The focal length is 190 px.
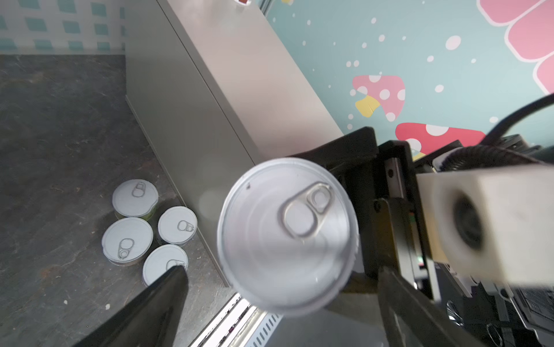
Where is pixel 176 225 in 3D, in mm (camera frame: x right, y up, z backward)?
(-221, -116, -411)

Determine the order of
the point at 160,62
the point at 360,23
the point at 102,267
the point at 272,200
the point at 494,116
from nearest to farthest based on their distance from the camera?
the point at 272,200 → the point at 160,62 → the point at 102,267 → the point at 494,116 → the point at 360,23

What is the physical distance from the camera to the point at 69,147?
1.365 feet

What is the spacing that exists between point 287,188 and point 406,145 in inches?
3.66

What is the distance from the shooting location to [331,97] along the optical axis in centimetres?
78.3

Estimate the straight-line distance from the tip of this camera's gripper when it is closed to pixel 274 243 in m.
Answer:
0.016

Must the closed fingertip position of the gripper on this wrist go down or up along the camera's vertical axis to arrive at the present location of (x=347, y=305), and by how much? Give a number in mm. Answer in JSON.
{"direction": "down", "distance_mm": 25}

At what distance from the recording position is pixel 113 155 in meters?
0.454

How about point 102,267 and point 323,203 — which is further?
point 102,267

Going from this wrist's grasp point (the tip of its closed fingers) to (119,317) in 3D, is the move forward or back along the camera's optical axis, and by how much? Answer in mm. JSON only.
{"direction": "back", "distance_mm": 31}

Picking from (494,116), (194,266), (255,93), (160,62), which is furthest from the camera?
(494,116)

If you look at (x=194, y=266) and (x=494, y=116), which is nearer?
(x=194, y=266)

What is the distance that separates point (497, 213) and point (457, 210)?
22 millimetres

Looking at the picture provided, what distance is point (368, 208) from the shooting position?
0.488 feet

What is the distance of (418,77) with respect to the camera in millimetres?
598

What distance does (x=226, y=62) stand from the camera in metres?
0.273

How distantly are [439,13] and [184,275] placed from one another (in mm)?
779

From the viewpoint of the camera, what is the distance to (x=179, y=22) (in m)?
0.260

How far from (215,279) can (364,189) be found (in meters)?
0.443

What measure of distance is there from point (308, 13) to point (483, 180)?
847mm

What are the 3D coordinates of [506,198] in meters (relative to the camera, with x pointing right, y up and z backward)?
(0.077, -0.010, -0.066)

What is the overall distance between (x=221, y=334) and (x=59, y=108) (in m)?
0.593

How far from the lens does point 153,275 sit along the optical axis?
1.166 feet

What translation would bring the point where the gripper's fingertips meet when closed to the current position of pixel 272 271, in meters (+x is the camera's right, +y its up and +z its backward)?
(-0.004, 0.000, -0.007)

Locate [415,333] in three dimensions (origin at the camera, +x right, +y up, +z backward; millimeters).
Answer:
(48, -56, -70)

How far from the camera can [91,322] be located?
1.087 ft

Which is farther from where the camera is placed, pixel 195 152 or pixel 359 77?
pixel 359 77
